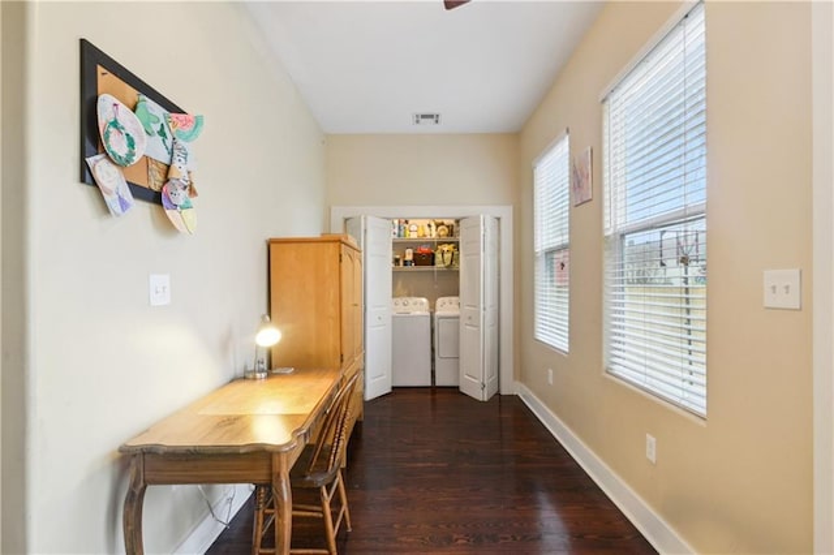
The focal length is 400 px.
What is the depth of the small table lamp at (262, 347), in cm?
215.2
